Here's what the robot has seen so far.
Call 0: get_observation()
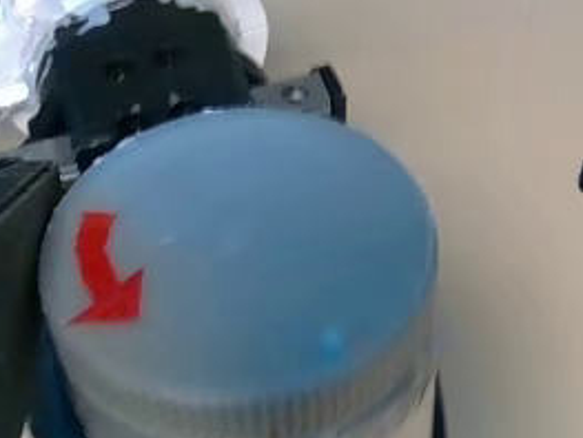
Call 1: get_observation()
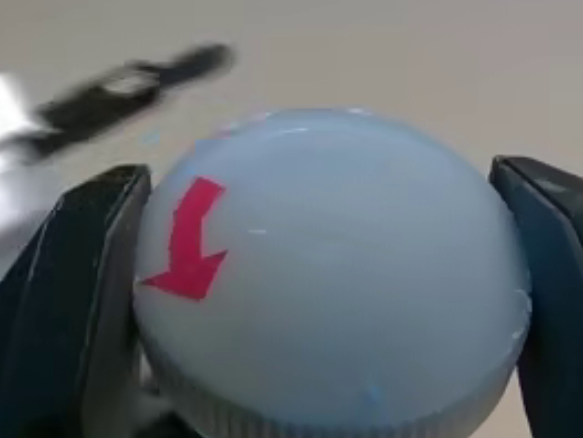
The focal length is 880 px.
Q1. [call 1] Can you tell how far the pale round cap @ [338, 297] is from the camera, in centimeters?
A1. 10.8 cm

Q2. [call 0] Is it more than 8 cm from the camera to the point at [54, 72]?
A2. yes

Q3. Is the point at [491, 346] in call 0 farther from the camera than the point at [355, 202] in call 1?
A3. yes

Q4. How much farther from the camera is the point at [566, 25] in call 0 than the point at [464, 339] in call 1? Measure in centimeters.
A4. 36.8 cm

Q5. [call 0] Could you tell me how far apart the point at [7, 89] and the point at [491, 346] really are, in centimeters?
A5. 22.9 cm

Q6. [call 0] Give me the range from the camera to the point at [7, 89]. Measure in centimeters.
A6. 18.1 cm

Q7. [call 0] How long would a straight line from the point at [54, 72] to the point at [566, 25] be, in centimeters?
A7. 37.3 cm

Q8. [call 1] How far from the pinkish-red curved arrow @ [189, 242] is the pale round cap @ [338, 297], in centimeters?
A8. 2.0 cm

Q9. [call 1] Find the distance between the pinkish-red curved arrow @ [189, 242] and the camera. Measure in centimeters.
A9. 11.3 cm

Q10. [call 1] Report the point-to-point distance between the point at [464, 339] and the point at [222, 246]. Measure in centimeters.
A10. 3.2 cm

